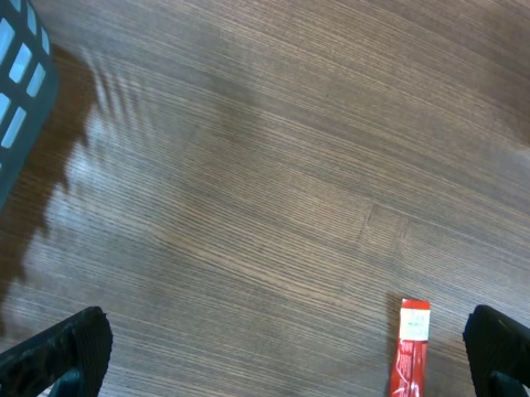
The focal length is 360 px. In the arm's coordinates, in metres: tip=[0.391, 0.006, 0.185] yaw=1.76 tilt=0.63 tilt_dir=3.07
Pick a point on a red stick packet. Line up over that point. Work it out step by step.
Red stick packet: at (413, 341)
Going straight down, the gripper lands at: (242, 277)
Error right in the picture ≈ 0.146 m
Error up in the picture ≈ -0.054 m
Picture right, in the arm's axes = (cos(yaw), sin(yaw)) = (cos(1.76), sin(1.76)) = (-0.188, 0.982)
Picture up, in the arm's axes = (-sin(yaw), cos(yaw)) = (-0.982, -0.188)
Move = error right × picture right + error up × picture up = 0.146 × (-0.188, 0.982) + (-0.054) × (-0.982, -0.188) = (0.026, 0.154) m
Target = tip + move = (0.391, 0.006) + (0.026, 0.154) = (0.417, 0.160) m
Distance to move = √(0.026² + 0.154²) = 0.156 m
Lined up to begin with (within 0.02 m)? 0.156 ≥ 0.02, so no
